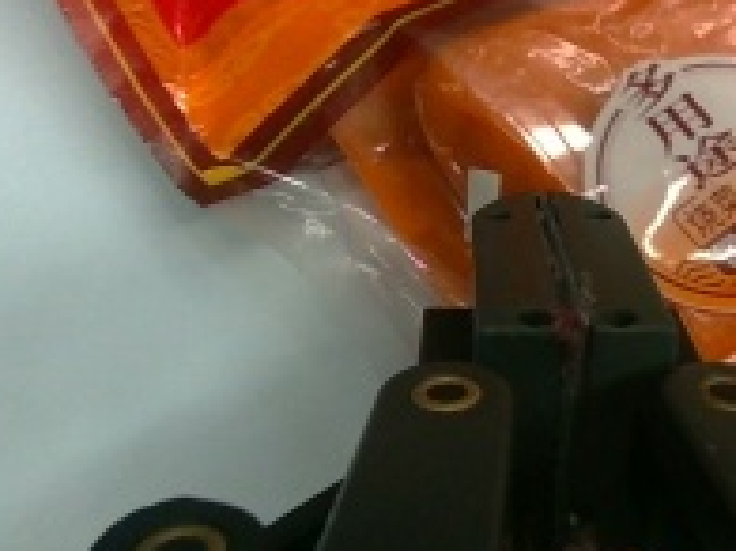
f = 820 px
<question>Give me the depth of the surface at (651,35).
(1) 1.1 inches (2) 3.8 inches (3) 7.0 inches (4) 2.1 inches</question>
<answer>2</answer>
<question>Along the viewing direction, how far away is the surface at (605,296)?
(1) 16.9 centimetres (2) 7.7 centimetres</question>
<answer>2</answer>
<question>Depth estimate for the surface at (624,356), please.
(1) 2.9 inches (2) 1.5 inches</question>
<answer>1</answer>
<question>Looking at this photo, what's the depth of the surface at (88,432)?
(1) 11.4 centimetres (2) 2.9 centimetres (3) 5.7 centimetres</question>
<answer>1</answer>
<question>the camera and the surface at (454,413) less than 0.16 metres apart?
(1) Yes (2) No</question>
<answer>1</answer>
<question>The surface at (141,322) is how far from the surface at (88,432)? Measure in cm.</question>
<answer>1.6 centimetres</answer>
